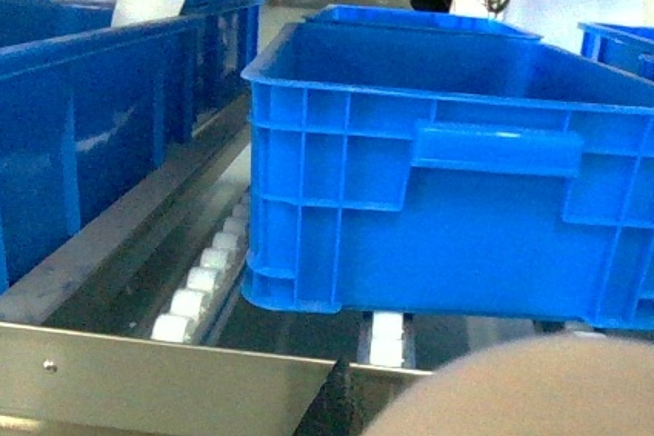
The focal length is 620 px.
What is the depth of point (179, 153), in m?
0.721
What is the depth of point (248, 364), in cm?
36.3
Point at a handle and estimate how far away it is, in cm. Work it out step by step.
Pixel: (494, 150)
Edge pixels: (415, 143), (581, 156)
Size in the image = sqrt((581 - 415)^2 + (156 - 143)^2) = 167 px
Real size ≈ 10.3 cm
Depth = focal length * real size / size in the image = 620 * 10.3 / 167 = 38.2 cm
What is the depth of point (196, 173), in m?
0.688
